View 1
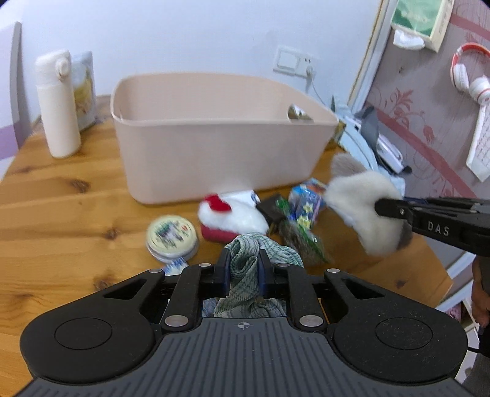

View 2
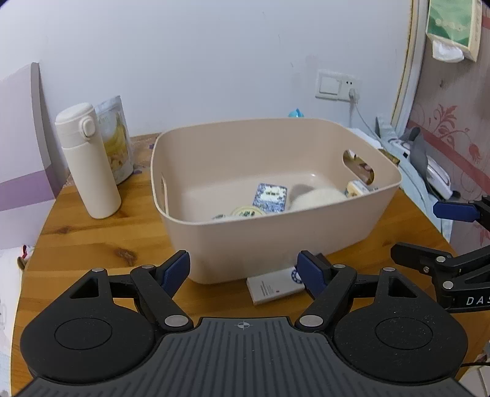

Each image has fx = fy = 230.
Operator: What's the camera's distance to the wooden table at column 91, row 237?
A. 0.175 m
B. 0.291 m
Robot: B
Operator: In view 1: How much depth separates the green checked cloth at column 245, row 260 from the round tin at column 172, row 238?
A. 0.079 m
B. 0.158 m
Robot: A
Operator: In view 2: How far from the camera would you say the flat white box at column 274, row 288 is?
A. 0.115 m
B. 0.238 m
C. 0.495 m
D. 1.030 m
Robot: B
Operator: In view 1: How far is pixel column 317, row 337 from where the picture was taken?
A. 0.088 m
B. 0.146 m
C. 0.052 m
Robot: C
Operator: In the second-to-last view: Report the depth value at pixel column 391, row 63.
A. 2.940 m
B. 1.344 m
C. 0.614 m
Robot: C
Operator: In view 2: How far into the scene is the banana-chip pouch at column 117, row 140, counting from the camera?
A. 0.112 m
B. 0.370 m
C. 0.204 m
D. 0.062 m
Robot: B
